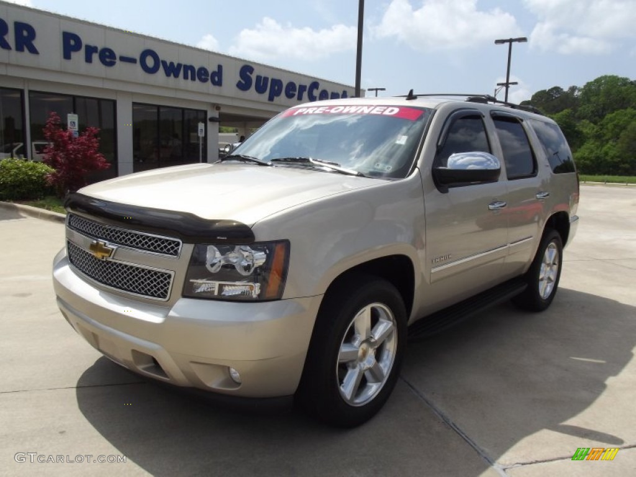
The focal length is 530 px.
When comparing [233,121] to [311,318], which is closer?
[311,318]

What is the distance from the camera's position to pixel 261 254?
93.7 inches

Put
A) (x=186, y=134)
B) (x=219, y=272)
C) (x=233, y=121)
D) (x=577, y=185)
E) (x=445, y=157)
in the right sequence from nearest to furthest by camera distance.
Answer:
(x=219, y=272), (x=445, y=157), (x=577, y=185), (x=186, y=134), (x=233, y=121)

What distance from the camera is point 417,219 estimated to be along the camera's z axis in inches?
125

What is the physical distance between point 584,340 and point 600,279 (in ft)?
8.86

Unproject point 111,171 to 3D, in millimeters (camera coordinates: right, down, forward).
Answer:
(-6826, -2227, 17359)

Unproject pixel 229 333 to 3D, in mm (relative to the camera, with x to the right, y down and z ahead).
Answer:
(-390, 417, 2312)

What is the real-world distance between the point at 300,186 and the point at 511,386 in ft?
6.70

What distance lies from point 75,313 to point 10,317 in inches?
84.7

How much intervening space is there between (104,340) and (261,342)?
35.4 inches

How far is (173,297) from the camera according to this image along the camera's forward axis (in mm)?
2441

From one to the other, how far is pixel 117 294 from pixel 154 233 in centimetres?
43

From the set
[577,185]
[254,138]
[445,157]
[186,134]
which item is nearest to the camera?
[445,157]

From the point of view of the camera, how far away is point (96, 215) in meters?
2.74

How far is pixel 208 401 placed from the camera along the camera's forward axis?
253 cm

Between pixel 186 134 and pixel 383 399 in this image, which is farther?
pixel 186 134

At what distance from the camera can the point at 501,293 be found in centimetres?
436

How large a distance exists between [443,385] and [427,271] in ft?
2.75

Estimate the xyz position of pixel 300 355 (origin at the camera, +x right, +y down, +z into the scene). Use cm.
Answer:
(-8, 56, 251)

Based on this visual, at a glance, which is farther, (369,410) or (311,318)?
(369,410)

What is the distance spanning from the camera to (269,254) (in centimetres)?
238

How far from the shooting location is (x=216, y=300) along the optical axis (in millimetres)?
2385

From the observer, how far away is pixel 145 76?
17422 millimetres
